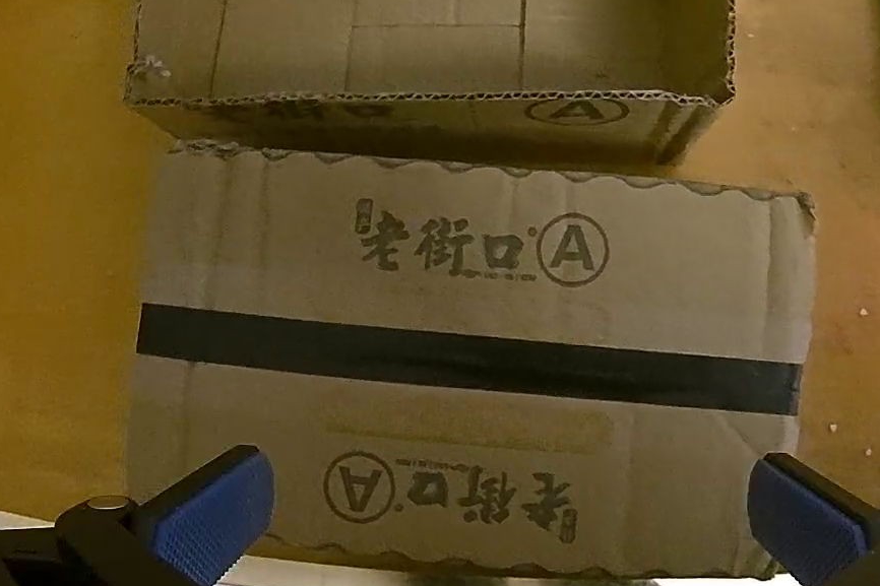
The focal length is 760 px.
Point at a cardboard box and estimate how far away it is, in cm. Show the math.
Location: (477, 366)
Edge pixels: (454, 560), (486, 168)
Span in pixels = sqrt((486 - 454)^2 + (560 - 168)^2) = 393 px
Actual span: about 12.7 cm
Distance = focal length * actual span / span in pixels = 760 * 12.7 / 393 = 24.6 cm
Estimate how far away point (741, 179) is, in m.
0.33
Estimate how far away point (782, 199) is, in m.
0.24
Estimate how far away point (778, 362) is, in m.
0.24
